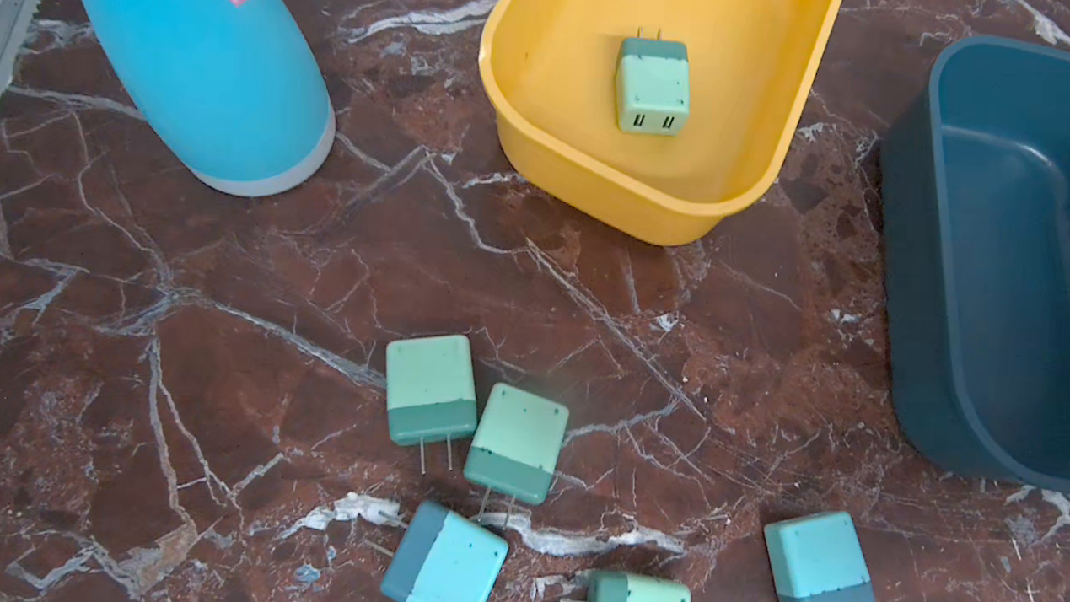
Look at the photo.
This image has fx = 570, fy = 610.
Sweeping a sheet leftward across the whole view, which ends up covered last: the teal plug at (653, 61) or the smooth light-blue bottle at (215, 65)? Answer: the smooth light-blue bottle
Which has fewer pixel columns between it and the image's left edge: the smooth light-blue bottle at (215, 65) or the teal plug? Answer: the smooth light-blue bottle
